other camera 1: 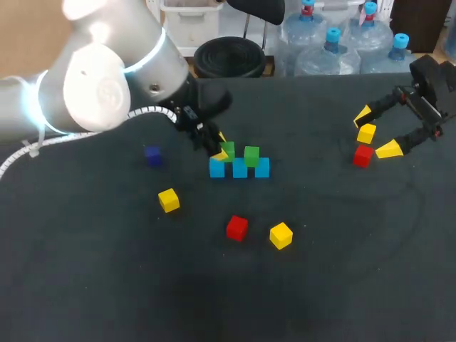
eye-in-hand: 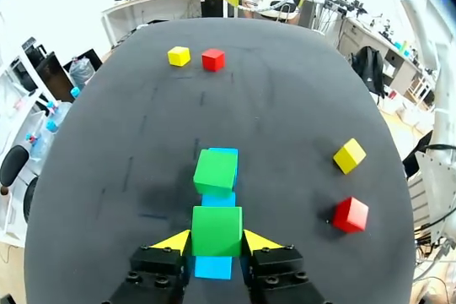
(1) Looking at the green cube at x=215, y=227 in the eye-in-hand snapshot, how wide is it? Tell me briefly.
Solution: Probably around 32 mm.
